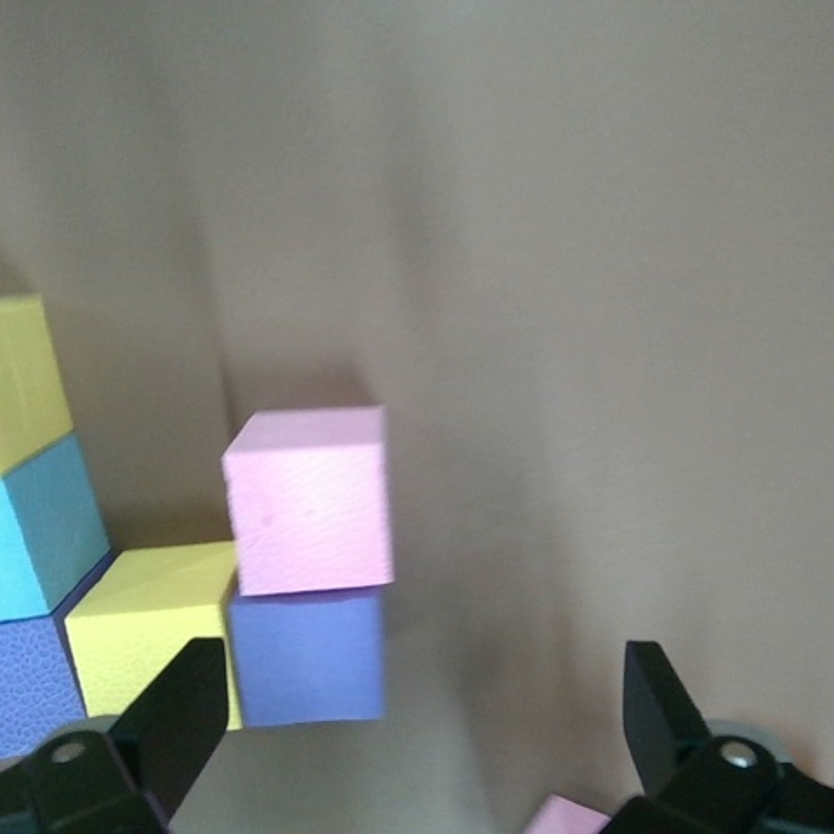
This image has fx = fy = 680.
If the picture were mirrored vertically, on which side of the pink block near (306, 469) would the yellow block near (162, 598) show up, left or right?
Left.
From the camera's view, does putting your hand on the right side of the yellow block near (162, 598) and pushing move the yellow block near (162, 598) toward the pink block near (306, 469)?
No.
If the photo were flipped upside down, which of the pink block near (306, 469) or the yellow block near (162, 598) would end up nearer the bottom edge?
The pink block.
